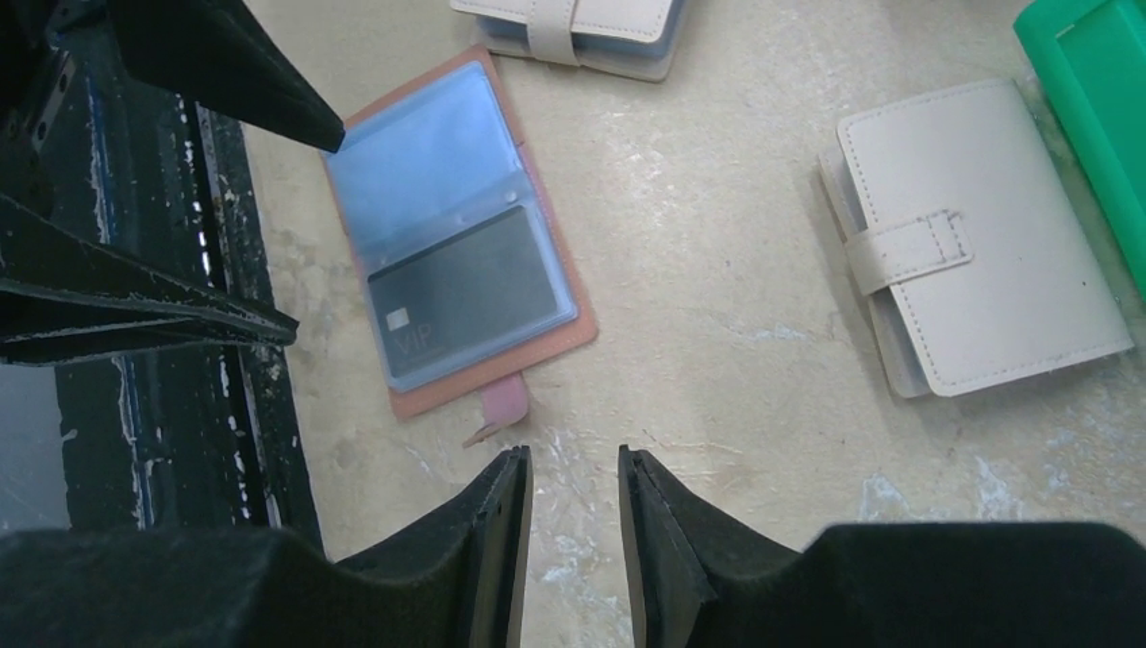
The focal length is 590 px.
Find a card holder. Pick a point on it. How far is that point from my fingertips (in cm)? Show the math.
Where the fingertips would meet: at (574, 475), depth: about 14.6 cm
Card holder: at (980, 284), depth: about 19.5 cm
Forward = object depth - fingertip depth = 19.5 - 14.6 = 4.9 cm
Right of the fingertips: about 13.6 cm
Down from the fingertips: about -5.2 cm
Distance = sqrt(forward^2 + right^2 + down^2) = sqrt(4.9^2 + 13.6^2 + (-5.2)^2) = 15.4 cm
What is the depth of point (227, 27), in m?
0.194
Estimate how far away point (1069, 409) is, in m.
0.211
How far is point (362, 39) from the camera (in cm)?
31.8
